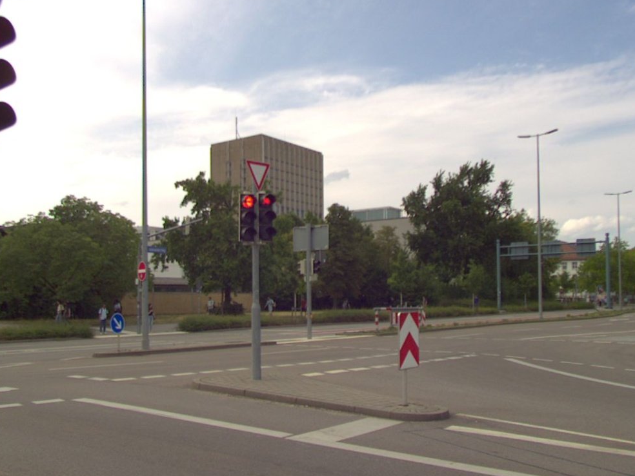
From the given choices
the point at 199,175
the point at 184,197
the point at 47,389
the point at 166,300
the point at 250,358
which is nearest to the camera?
the point at 47,389

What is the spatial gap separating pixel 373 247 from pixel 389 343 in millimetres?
55940

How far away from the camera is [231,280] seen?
48.7m

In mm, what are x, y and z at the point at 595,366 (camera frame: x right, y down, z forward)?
(6284, 2872, 15125)

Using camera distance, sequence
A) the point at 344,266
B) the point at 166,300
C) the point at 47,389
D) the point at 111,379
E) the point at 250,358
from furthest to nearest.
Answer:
the point at 344,266 > the point at 166,300 > the point at 250,358 > the point at 111,379 > the point at 47,389

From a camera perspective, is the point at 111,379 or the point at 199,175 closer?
the point at 111,379

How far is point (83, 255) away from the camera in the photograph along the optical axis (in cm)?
3624

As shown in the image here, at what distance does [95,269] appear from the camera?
36.7 meters

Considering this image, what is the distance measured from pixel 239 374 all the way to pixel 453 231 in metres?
71.7

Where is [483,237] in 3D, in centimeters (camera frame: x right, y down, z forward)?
(2004, 3, 8077)

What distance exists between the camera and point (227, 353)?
19.2 m

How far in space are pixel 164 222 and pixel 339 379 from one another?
131 feet

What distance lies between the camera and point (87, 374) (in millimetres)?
12942

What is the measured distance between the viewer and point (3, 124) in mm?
4103

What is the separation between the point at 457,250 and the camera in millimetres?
80900

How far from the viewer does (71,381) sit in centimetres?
1178

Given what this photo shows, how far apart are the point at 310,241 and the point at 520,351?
10.4 meters

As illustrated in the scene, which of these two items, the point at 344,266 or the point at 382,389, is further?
the point at 344,266

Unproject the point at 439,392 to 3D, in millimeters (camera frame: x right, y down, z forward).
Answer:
(2058, 2548, 11003)

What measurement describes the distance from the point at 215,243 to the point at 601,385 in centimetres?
4041

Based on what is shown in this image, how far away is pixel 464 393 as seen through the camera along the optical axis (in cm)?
1081

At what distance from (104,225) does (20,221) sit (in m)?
5.77
